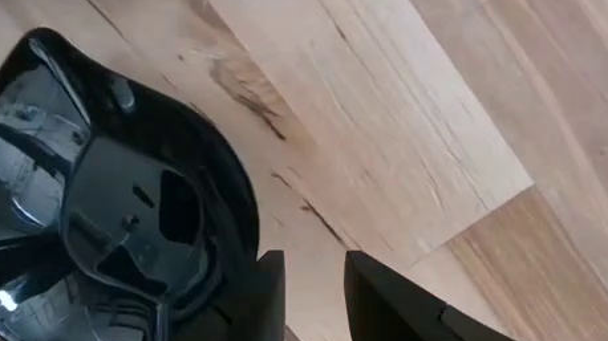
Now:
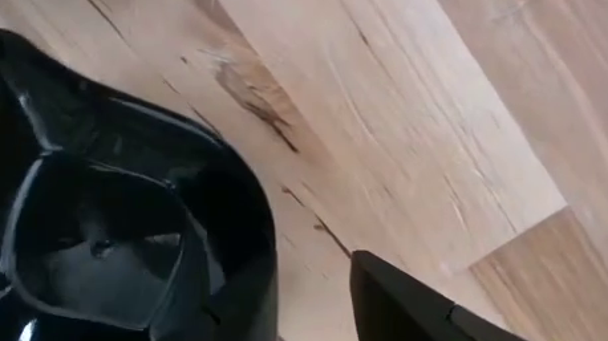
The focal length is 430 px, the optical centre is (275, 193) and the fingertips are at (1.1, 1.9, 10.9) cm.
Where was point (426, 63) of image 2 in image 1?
[400, 55]
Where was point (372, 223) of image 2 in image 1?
[355, 204]
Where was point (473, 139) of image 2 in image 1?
[445, 125]
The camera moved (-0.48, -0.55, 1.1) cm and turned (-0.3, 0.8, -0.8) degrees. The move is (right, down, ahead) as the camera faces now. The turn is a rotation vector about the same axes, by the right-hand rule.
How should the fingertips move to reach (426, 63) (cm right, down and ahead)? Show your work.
Same point in image 1: (400, 55)
Lens distortion: small
Without the rotation = (400, 55) rotated by (0.3, -0.8, 0.8) degrees = (396, 55)
Shift in x = 396 - 426 = -30 px
Pixels from centre = 396 - 275 = 121 px
Depth = (focal length × move right - pixels from centre × move ahead) / shift = (430 × (-0.48) - 121 × 1.1) / (-30) = (-206.4 - 133.1) / (-30) = -339.5 / (-30) = 11.3 cm
Right of the camera = (x - centre x) × depth / focal length = (426 - 275) × 11.3 / 430 = 4.0 cm
Down from the camera = (y - centre y) × depth / focal length = (63 - 193) × 11.3 / 430 = -3.4 cm
Offset = (right, down, depth) - fingertips = (4.0, -3.4, 11.3) - (1.1, 1.9, 10.9) = (2.9, -5.3, 0.4) cm
Is that point where the fingertips would close? no
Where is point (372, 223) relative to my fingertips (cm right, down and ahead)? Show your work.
Same point in image 1: (355, 204)
Lens distortion: small
Without the rotation = (355, 204) rotated by (0.3, -0.8, 0.8) degrees = (349, 203)
Shift in x = 349 - 372 = -23 px
Pixels from centre = 349 - 275 = 74 px
Depth = (focal length × move right - pixels from centre × move ahead) / shift = (430 × (-0.48) - 74 × 1.1) / (-23) = (-206.4 - 81.4) / (-23) = -287.8 / (-23) = 12.5 cm
Right of the camera = (x - centre x) × depth / focal length = (372 - 275) × 12.5 / 430 = 2.8 cm
Down from the camera = (y - centre y) × depth / focal length = (223 - 193) × 12.5 / 430 = 0.9 cm
Offset = (right, down, depth) - fingertips = (2.8, 0.9, 12.5) - (1.1, 1.9, 10.9) = (1.7, -1.0, 1.6) cm
Is that point where the fingertips would close? no
